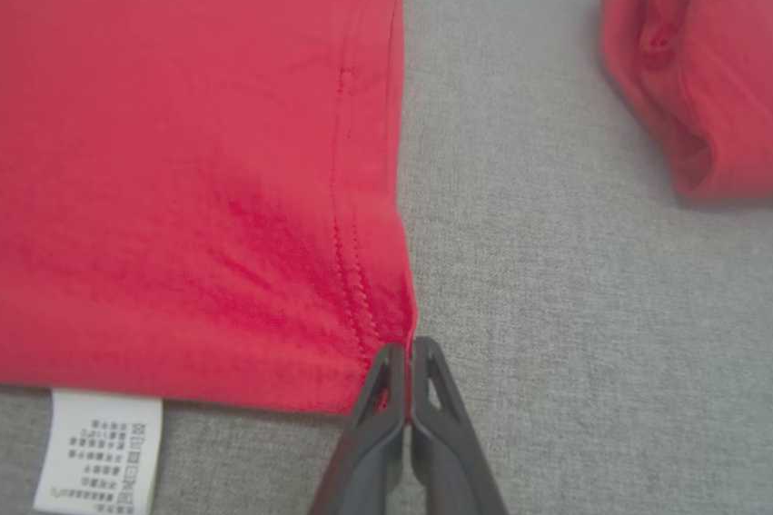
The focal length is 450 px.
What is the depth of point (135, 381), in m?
0.108
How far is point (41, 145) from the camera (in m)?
0.130
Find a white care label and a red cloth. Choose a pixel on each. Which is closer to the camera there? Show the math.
White care label: at (96, 483), depth ≈ 10.0 cm
Red cloth: at (113, 224), depth ≈ 12.4 cm
Comparison: 10.0 < 12.4
Answer: white care label
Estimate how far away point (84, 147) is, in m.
0.132
